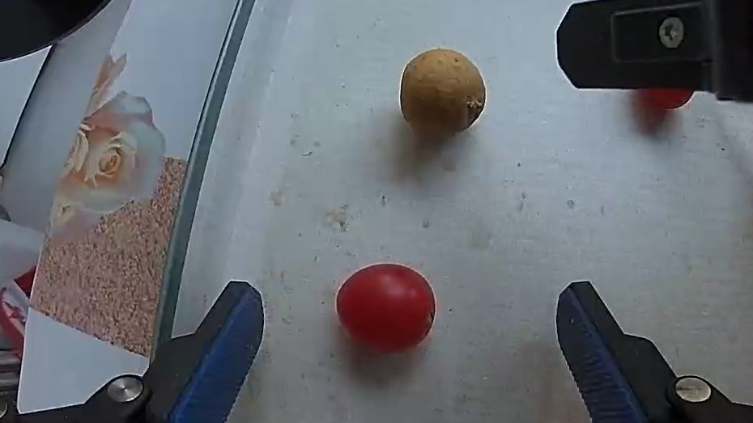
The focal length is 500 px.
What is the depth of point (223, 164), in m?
0.128
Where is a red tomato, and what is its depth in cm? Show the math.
Pixel: (384, 303)
Edges: (337, 307), (435, 307)
Apparent size = 435 - 337 = 98 px
Actual size ≈ 2.4 cm
Distance = focal length * actual size / apparent size = 500 * 2.4 / 98 = 12.2 cm
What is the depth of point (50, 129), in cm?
71.6
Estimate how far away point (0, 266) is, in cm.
50.0
